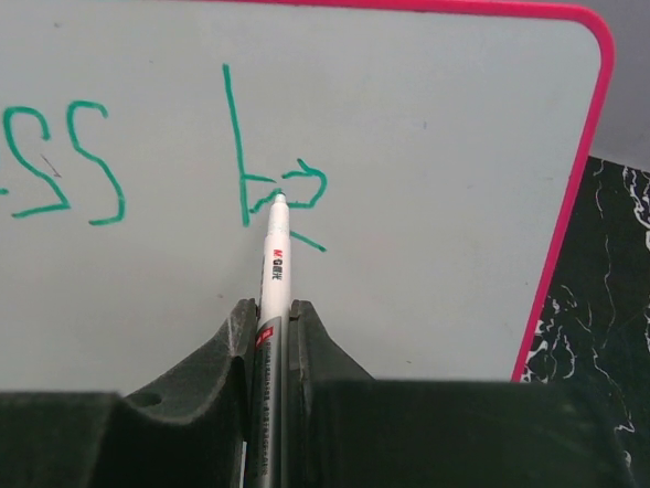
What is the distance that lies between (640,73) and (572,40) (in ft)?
1.216

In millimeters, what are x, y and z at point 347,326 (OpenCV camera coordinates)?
(11, 42, 244)

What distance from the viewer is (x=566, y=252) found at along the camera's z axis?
1.573 feet

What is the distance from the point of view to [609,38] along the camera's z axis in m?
0.203

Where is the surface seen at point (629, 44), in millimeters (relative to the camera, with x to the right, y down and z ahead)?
(292, -192, 476)

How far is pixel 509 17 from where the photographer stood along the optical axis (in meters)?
0.195

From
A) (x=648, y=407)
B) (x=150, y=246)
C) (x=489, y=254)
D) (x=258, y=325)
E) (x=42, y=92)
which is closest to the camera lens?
(x=258, y=325)

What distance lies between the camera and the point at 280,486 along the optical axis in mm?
88

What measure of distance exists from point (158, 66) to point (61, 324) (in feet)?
0.421

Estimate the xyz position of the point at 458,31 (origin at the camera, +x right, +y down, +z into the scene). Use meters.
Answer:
(0.053, -0.084, 0.194)

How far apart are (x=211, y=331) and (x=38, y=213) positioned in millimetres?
94

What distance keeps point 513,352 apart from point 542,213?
0.266ft

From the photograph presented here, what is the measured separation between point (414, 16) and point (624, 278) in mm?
397

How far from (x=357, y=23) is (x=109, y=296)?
0.525ft

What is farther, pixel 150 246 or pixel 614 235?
pixel 614 235

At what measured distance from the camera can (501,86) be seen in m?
0.205

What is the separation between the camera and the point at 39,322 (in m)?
0.217

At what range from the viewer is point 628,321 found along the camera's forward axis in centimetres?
44.5

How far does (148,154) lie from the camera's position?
195 mm

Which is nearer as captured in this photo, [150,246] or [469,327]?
[150,246]

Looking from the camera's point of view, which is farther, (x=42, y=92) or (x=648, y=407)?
(x=648, y=407)

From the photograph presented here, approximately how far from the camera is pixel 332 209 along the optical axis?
0.217m

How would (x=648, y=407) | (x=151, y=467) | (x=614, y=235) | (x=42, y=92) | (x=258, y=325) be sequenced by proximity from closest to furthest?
(x=151, y=467)
(x=258, y=325)
(x=42, y=92)
(x=648, y=407)
(x=614, y=235)
